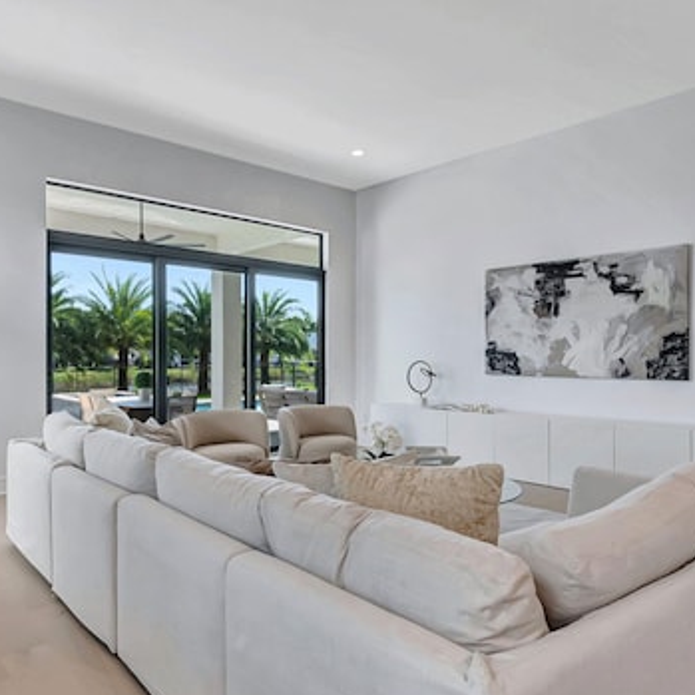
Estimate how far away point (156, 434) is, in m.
3.984
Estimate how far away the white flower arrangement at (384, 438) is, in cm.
400.0
